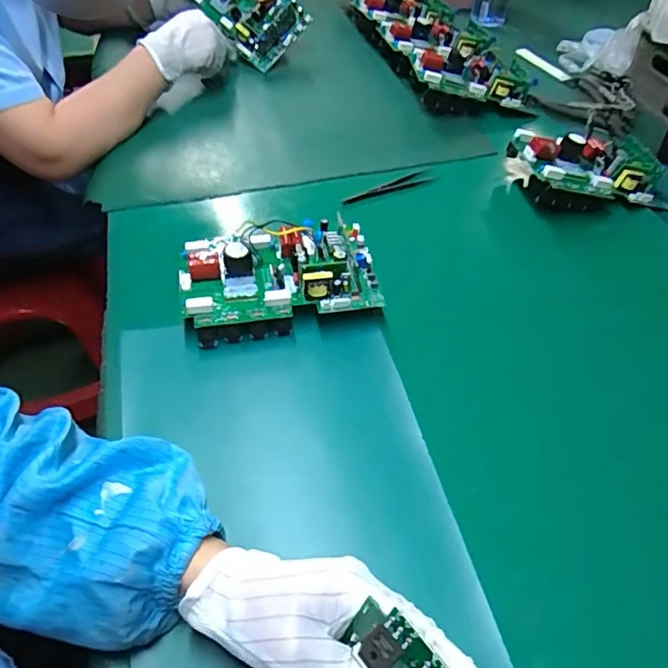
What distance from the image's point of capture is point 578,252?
0.62 m

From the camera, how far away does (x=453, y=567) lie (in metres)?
0.36

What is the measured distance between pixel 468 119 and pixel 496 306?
268mm

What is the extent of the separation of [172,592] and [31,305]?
81.2 centimetres

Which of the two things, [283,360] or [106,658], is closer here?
[106,658]

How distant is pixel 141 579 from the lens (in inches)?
11.16

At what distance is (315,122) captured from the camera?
73.1 cm

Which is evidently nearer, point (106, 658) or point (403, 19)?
point (106, 658)

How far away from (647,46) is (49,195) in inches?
34.71

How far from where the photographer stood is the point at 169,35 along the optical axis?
69.2 cm

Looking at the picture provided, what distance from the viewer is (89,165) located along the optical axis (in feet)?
2.28

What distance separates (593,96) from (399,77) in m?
0.29

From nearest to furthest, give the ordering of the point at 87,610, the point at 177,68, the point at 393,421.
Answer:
the point at 87,610, the point at 393,421, the point at 177,68

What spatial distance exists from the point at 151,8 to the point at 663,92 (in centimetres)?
80.0

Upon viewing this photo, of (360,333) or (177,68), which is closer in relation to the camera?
(360,333)

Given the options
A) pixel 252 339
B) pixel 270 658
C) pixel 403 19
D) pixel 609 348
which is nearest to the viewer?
pixel 270 658

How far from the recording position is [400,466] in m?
0.40

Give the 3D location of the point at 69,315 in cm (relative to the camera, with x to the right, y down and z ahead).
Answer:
(-48.0, -3.3, 94.7)

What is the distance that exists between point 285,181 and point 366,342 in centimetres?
25.8

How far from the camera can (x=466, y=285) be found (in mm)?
684

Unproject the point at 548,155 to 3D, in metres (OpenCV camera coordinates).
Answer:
(0.240, -0.200, 0.583)

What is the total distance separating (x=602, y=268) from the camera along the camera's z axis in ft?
2.02

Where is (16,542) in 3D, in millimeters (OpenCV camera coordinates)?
(-182, 120, 300)
